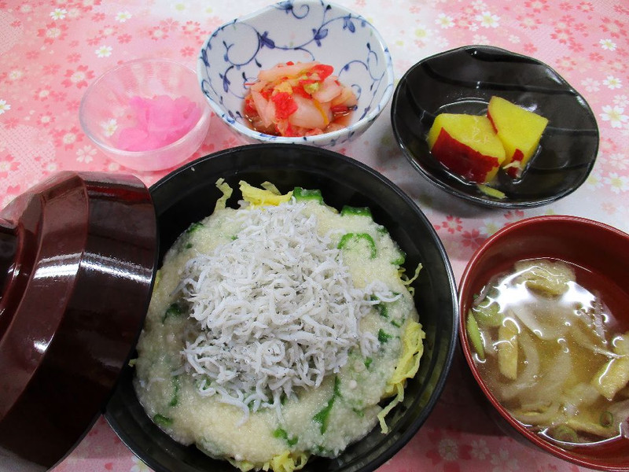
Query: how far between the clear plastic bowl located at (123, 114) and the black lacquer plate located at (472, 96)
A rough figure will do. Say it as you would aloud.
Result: Nine inches
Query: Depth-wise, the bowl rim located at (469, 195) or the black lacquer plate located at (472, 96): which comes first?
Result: The bowl rim
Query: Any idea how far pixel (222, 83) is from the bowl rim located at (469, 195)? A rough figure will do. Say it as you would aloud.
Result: Six inches
